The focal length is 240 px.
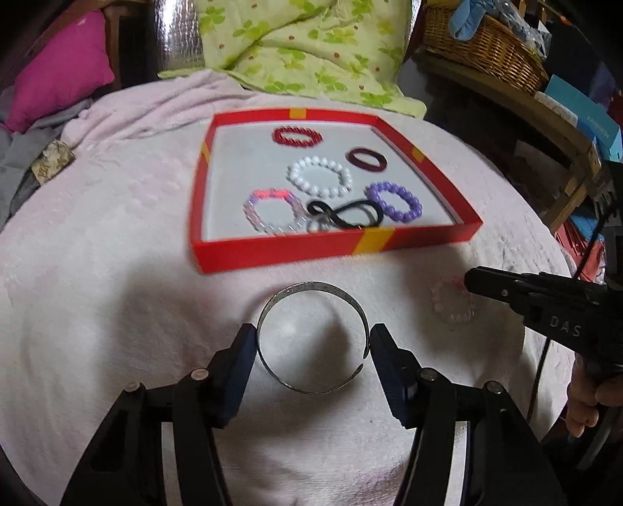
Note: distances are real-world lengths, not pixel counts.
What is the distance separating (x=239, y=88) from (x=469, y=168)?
56.0cm

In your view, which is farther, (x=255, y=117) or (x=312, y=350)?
(x=255, y=117)

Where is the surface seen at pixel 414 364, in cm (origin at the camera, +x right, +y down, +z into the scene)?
(3.9, 3.7, 8.0)

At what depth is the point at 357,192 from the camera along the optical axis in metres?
0.226

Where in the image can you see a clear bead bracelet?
[453, 306]

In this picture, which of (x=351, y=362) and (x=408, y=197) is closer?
(x=351, y=362)

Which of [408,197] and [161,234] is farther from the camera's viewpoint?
[408,197]

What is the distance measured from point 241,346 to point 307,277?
81 millimetres

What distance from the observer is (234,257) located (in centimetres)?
14.9

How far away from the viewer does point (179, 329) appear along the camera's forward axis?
0.129 meters

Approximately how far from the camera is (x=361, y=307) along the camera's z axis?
156 mm

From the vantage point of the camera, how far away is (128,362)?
0.108 meters

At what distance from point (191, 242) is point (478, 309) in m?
0.227

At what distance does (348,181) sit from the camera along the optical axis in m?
0.225

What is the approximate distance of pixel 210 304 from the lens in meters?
0.144

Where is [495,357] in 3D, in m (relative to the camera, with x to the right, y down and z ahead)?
(0.150, 0.074, 0.142)

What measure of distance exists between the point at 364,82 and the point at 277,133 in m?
0.567

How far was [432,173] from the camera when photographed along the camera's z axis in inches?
10.09
